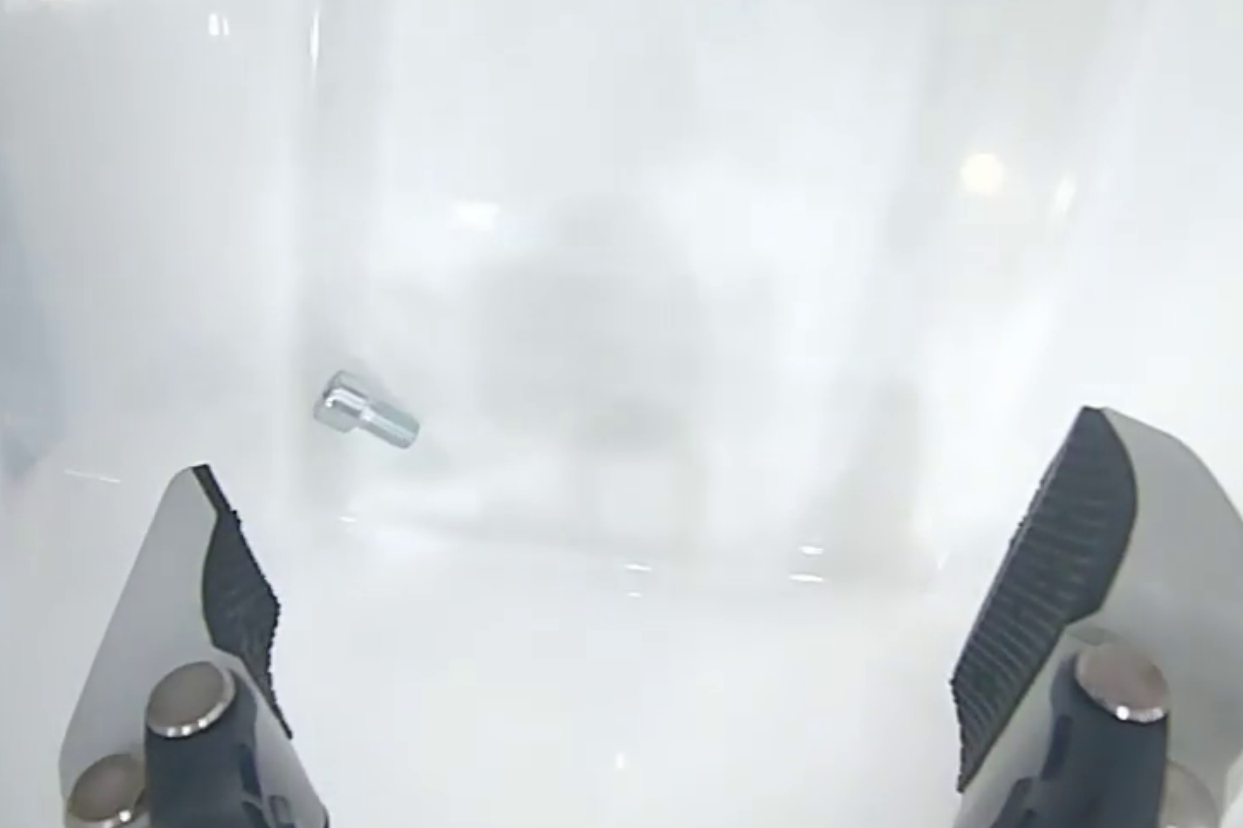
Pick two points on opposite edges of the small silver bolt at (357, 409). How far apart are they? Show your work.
Actual span ≈ 2.4 cm
Edge pixels: (322, 389), (414, 442)
Span in pixels = √((414 - 322)² + (442 - 389)²) = 106 px
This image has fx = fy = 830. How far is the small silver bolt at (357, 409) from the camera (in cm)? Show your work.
Distance = focal length · actual span / span in pixels = 830 · 2.4 / 106 = 18.8 cm
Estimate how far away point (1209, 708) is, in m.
0.080
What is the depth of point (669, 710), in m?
0.232
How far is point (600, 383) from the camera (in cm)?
19.4
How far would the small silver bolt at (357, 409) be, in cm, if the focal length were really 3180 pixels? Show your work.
Distance = focal length · actual span / span in pixels = 3180 · 2.4 / 106 = 72.0 cm
